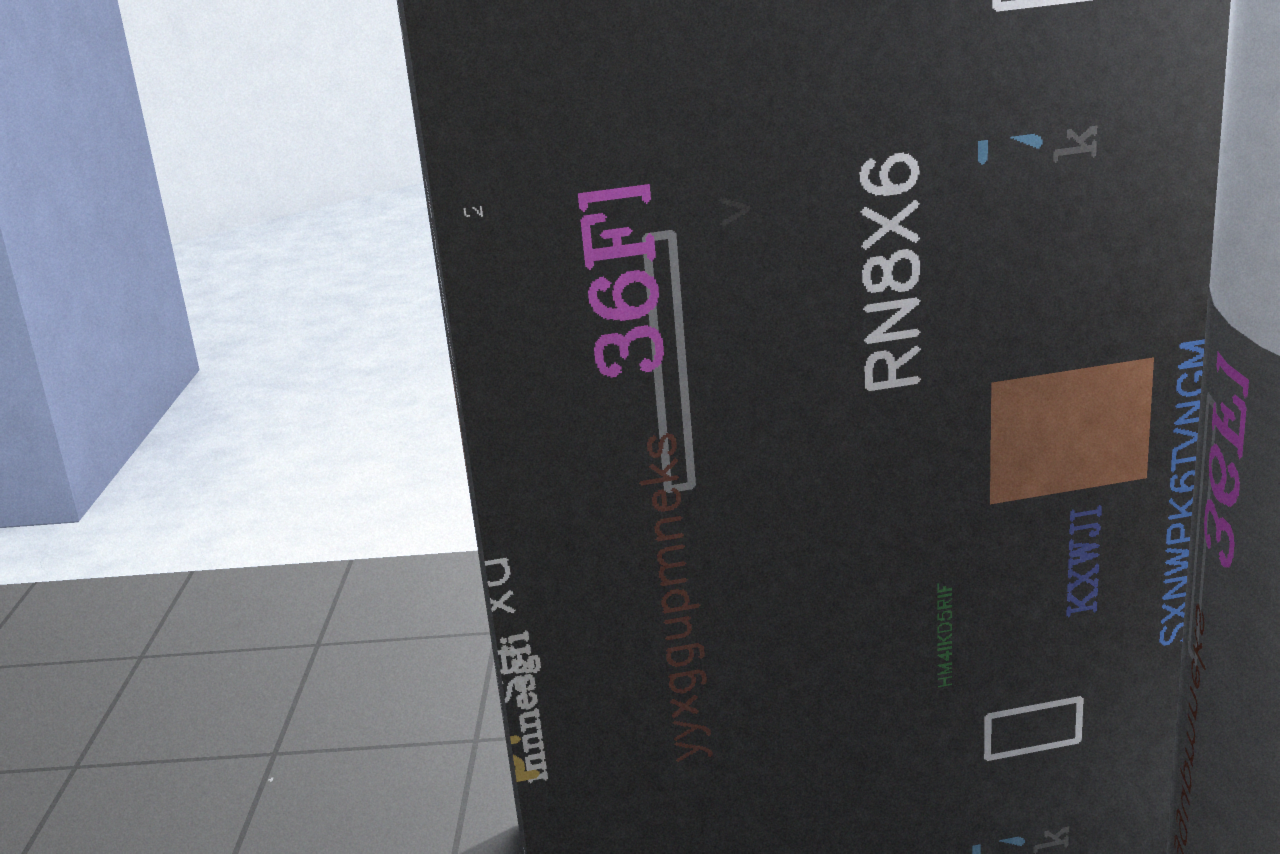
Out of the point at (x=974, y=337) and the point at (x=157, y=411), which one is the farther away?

the point at (x=157, y=411)

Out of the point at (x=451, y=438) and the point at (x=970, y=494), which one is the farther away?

the point at (x=451, y=438)

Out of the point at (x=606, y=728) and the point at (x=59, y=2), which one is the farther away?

the point at (x=59, y=2)

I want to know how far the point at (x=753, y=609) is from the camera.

10.6 in

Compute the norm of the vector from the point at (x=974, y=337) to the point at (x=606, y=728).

3.9 in

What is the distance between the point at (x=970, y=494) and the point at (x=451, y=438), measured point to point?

77.1 in

